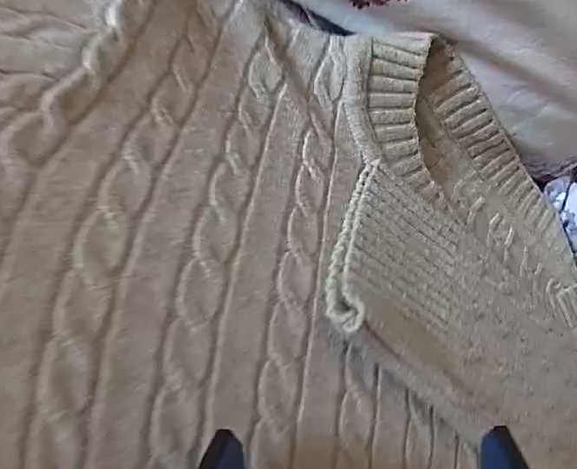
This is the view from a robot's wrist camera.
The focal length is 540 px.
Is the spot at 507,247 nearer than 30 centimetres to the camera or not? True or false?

true

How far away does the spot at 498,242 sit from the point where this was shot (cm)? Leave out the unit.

24.9

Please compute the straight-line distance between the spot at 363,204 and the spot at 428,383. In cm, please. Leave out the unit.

6.8

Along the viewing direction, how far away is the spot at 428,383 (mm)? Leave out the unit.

176

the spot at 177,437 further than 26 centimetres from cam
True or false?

false

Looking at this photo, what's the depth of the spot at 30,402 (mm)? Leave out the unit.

102

